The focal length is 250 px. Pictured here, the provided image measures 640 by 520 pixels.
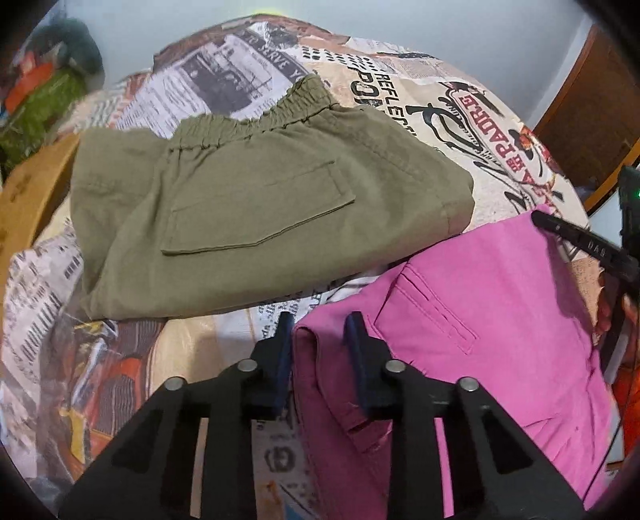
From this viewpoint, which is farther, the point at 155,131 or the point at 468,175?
the point at 155,131

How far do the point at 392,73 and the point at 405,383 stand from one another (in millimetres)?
414

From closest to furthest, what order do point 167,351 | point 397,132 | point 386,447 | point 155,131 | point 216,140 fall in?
1. point 386,447
2. point 167,351
3. point 397,132
4. point 216,140
5. point 155,131

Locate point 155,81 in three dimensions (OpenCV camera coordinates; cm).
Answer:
(-25.4, -27.0, 23.5)

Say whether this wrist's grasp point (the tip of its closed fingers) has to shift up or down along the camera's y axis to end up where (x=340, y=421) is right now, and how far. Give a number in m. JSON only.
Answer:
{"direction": "down", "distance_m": 0.031}

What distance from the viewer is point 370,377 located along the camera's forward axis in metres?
0.073

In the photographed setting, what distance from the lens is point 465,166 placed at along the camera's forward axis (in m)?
0.209

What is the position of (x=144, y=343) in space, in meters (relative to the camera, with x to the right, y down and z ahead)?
(-0.112, 0.054, 0.119)

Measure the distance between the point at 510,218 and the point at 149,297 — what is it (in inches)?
11.73

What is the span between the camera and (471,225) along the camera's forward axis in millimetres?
173

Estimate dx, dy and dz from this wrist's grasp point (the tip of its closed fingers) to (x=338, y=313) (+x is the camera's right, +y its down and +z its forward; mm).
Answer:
(8, -10, -22)

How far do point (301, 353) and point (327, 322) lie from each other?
18 mm

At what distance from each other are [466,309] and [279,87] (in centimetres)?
32.0

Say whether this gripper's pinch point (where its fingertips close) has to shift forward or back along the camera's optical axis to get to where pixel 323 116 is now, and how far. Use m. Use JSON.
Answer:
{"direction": "forward", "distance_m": 0.049}

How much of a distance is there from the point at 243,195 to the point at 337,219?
60mm

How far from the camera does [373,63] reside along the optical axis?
0.990ft

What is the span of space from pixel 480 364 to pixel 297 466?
4.07 inches

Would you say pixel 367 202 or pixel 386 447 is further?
pixel 367 202

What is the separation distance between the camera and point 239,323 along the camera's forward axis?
12.0cm

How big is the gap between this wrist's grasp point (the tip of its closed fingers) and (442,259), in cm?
7.8

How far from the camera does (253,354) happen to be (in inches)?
3.38

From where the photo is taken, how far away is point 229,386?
2.57 inches

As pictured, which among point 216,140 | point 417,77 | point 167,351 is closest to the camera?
point 167,351

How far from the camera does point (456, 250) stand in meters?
0.136

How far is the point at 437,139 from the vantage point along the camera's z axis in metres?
0.261

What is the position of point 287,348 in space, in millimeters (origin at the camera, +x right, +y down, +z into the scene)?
(-13, 36, 92)

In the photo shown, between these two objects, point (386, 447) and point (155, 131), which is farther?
point (155, 131)
